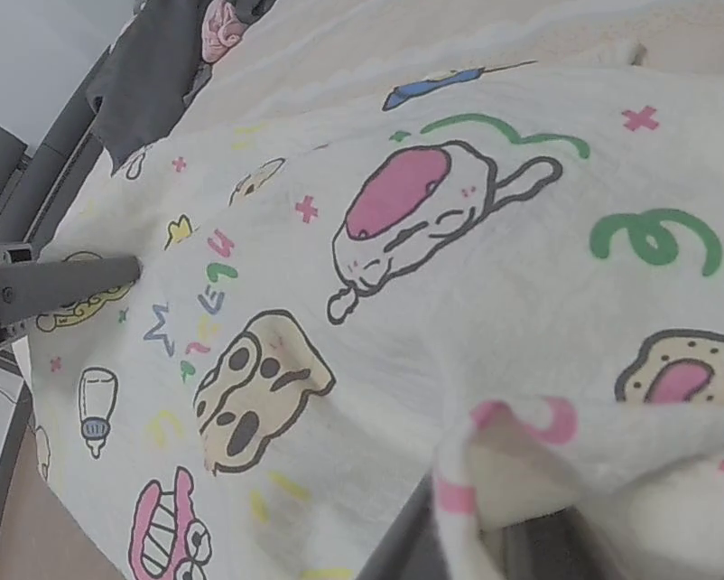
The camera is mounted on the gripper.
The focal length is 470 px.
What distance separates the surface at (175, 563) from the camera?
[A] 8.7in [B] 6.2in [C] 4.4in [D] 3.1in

B

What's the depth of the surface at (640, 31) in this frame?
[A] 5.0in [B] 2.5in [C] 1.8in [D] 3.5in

A

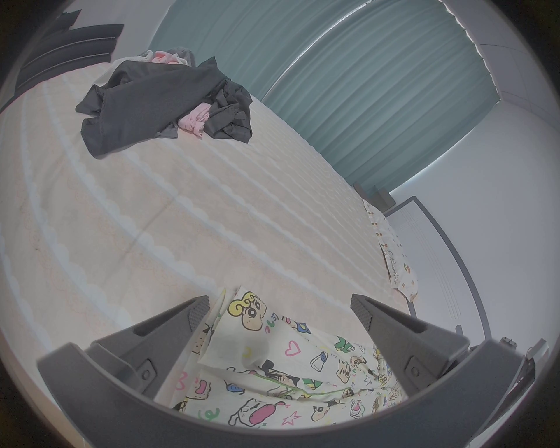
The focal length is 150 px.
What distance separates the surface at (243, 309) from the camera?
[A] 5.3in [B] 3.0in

A

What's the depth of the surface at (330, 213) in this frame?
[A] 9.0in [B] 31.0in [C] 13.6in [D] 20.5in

D

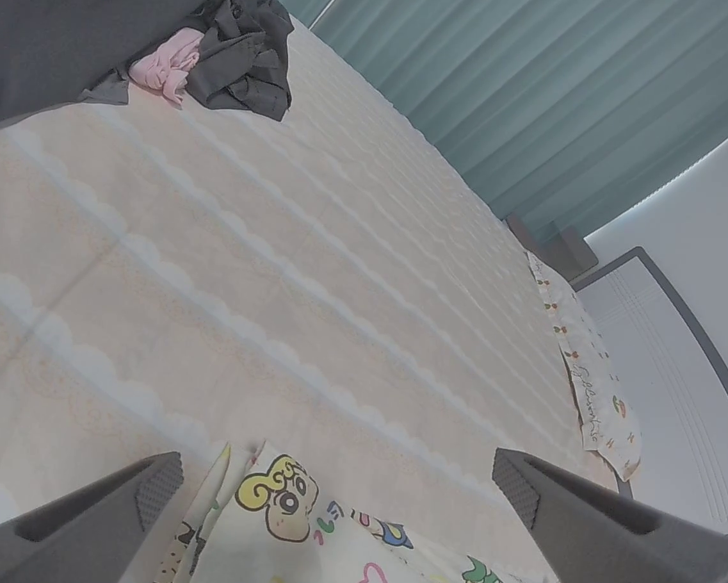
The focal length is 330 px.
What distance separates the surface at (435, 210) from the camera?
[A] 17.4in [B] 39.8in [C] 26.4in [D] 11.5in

C

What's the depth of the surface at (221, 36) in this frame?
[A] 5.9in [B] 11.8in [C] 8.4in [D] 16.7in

B

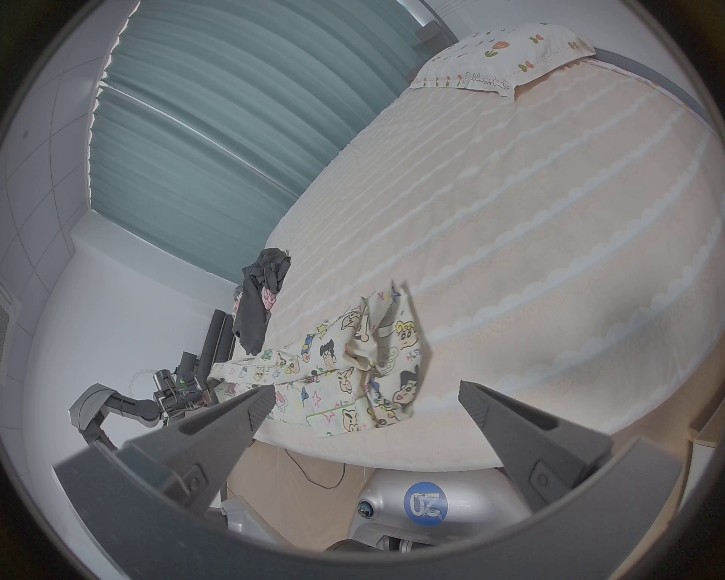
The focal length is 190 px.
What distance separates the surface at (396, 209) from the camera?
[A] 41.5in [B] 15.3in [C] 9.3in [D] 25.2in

B

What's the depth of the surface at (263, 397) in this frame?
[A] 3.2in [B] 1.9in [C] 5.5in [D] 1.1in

A

